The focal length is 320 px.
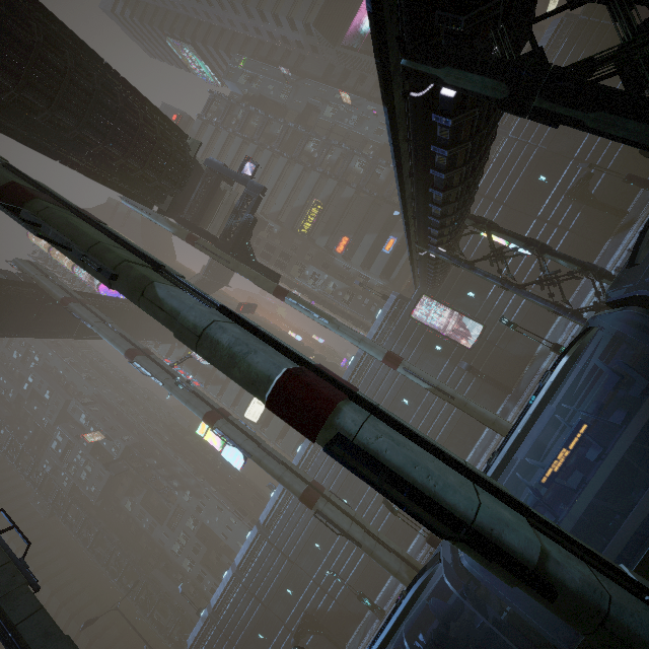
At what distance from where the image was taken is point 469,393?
100 ft

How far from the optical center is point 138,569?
54.1m

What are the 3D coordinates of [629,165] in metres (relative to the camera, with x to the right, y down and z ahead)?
(26.53, -13.82, 28.25)

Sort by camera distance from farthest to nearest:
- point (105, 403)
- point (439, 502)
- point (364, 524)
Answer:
1. point (105, 403)
2. point (364, 524)
3. point (439, 502)

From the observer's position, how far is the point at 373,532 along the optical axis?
21.3 m

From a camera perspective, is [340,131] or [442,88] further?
[340,131]

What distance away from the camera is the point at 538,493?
368 inches

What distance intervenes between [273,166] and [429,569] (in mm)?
52156

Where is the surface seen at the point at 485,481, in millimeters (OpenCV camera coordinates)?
(2742, 2672, 5535)

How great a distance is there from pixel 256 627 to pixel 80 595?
177 ft

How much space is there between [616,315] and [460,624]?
10258 mm

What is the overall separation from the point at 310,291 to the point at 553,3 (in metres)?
62.5

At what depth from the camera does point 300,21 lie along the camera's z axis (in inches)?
1891

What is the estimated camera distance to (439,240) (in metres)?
18.0

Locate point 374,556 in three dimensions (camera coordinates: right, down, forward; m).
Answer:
(3.06, 14.15, 19.81)

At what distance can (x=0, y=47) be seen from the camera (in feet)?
41.9

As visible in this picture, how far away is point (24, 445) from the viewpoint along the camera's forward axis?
6381cm

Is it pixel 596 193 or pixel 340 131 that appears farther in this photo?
pixel 340 131

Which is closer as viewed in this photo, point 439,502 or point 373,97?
point 439,502

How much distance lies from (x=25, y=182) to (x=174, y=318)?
7.48 m

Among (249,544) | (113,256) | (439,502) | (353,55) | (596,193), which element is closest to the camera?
(439,502)

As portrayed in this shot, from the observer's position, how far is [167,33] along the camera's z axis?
211ft

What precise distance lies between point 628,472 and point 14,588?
18310 millimetres
